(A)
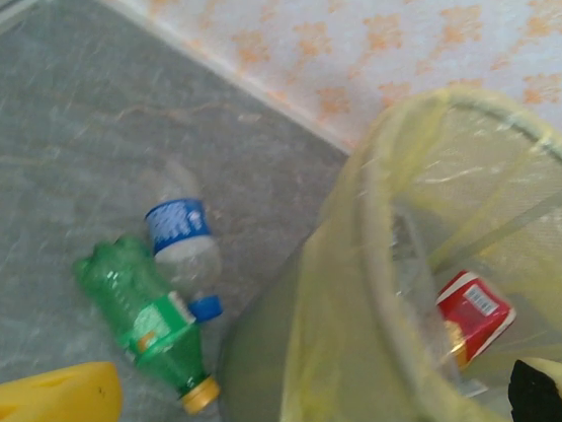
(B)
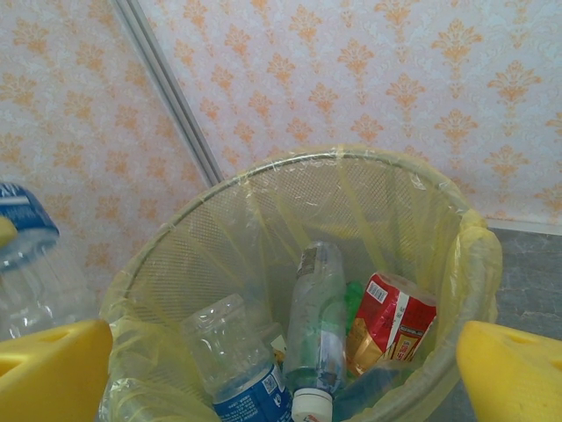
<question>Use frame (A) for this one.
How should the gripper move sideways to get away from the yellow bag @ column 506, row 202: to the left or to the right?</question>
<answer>left</answer>
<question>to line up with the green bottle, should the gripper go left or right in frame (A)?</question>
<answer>left</answer>
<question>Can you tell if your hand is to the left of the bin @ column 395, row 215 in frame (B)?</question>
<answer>yes</answer>
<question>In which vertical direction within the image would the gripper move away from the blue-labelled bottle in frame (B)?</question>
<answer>up</answer>
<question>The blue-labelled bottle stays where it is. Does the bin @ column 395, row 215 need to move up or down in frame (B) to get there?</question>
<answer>down</answer>
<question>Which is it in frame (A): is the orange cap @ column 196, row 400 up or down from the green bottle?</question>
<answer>down</answer>
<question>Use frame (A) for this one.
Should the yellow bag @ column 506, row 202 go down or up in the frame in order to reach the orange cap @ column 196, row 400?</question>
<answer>down</answer>
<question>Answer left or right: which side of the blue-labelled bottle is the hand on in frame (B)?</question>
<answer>left</answer>
